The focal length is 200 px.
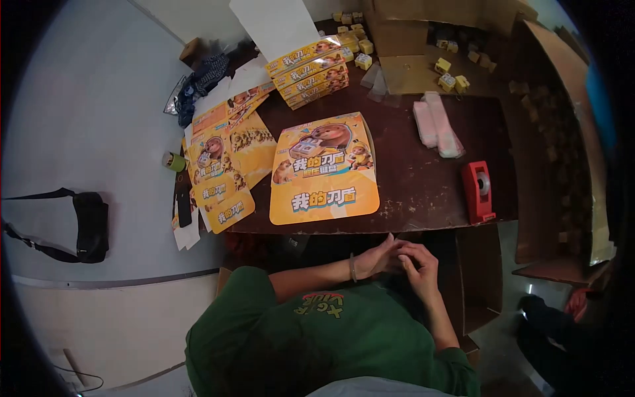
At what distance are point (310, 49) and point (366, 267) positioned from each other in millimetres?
520

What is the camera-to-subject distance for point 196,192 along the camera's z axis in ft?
2.185

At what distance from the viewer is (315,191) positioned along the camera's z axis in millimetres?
360

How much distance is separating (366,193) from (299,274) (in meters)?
0.232

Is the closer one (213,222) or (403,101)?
(403,101)

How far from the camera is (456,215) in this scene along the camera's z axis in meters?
0.428

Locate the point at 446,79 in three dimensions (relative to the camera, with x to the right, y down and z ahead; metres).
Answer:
(0.396, -0.340, 0.434)

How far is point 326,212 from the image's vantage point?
339 mm

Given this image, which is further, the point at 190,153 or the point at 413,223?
the point at 190,153

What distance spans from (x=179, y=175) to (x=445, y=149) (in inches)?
37.64

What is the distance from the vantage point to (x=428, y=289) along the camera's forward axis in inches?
12.90

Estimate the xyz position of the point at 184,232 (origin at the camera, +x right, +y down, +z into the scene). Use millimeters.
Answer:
(-500, 149, 668)

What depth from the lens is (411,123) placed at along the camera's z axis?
19.54 inches

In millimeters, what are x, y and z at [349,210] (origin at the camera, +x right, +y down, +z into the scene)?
(60, 26, 327)

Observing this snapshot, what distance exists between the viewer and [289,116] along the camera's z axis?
2.126 ft

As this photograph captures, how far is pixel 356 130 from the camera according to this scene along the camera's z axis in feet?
1.325

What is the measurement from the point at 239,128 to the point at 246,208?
0.268 m

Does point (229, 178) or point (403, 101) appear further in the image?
point (229, 178)

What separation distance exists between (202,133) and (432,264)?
0.824m

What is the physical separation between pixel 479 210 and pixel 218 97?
0.925 m

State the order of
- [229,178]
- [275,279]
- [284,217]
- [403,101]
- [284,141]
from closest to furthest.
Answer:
1. [284,217]
2. [275,279]
3. [284,141]
4. [403,101]
5. [229,178]

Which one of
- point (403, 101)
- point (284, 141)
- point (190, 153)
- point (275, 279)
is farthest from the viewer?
point (190, 153)

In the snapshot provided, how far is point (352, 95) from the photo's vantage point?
563mm
